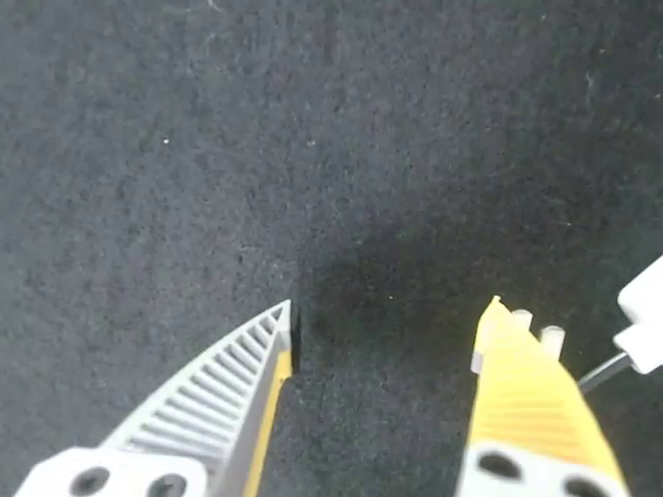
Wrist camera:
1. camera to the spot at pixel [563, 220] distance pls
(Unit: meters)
0.127
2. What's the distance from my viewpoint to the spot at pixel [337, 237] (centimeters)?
13.1
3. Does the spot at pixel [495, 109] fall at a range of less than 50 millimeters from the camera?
Nope
